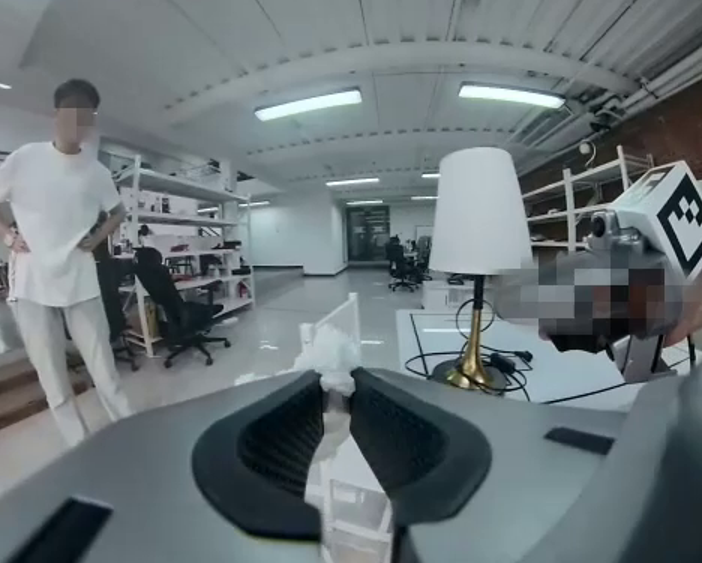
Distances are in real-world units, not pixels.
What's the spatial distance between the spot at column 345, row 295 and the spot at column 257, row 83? ~12.6 feet
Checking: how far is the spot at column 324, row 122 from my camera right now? ~9.4 feet
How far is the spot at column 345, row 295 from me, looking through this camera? ~15.3 feet
